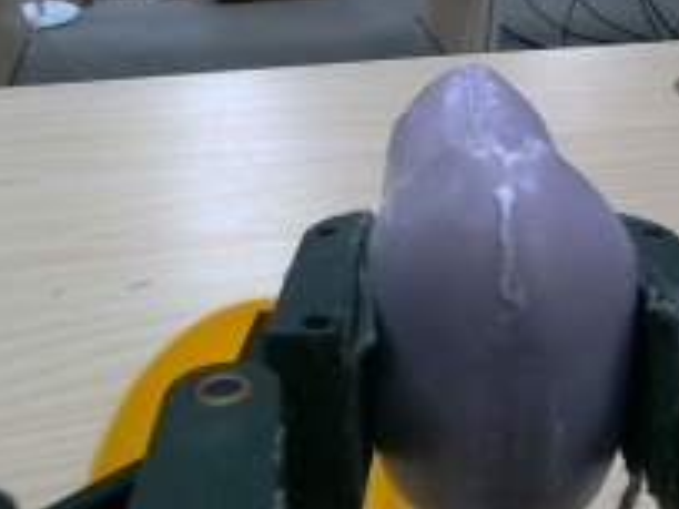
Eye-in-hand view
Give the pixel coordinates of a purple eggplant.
(497, 321)
